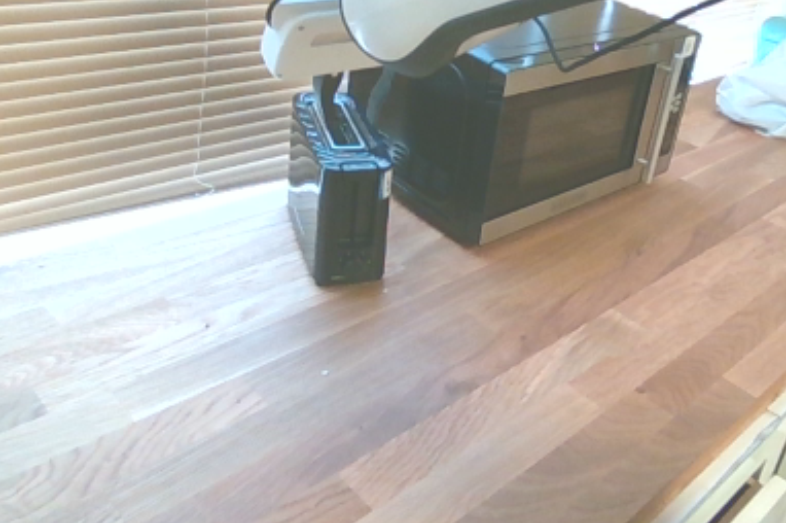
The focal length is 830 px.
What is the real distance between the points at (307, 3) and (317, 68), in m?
0.069
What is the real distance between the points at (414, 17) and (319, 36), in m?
0.200
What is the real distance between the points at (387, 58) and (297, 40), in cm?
16.4
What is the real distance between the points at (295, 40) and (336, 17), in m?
0.038
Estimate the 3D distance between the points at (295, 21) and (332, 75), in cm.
9.3
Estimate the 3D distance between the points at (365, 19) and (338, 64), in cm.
20.2
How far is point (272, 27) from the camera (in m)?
0.680
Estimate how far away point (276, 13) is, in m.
0.662
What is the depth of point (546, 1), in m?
0.467
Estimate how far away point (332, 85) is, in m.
0.760
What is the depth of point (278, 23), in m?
0.672
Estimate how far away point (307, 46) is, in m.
0.690
